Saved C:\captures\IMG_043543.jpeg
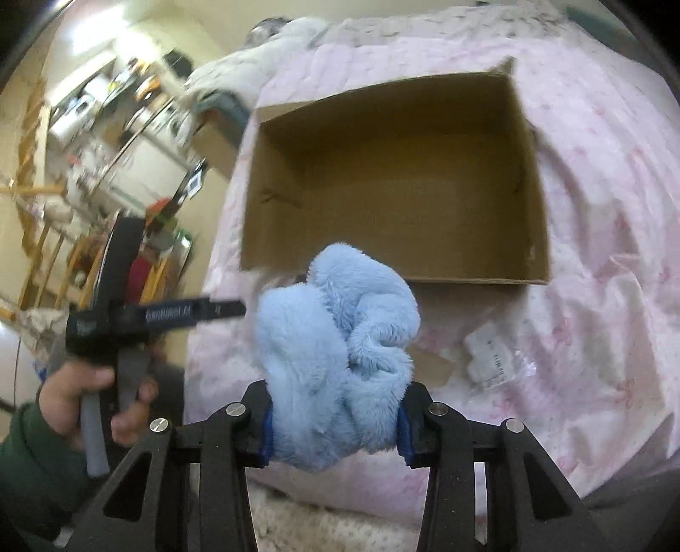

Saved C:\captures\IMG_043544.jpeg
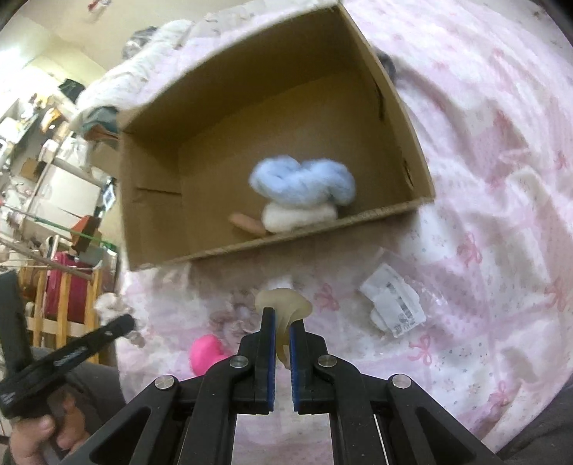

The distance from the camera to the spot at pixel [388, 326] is 0.152 metres.
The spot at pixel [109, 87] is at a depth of 0.445 metres.
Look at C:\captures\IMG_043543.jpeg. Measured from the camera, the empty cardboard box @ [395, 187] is 0.279 metres away.
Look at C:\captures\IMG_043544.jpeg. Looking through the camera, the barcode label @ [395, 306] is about 0.152 metres away.
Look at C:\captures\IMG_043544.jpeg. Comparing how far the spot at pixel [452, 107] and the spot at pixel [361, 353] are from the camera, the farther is the spot at pixel [452, 107].
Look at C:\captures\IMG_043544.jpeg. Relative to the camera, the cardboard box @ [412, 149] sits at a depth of 0.125 metres.
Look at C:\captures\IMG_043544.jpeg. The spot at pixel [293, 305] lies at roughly 0.126 metres from the camera.
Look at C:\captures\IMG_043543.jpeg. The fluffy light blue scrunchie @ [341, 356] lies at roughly 0.088 metres from the camera.
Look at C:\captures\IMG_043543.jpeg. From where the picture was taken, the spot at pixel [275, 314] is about 0.091 metres away.
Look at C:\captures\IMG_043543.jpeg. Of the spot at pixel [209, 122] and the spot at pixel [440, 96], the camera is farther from the spot at pixel [209, 122].
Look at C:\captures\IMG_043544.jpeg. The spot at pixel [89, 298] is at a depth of 1.115 metres.
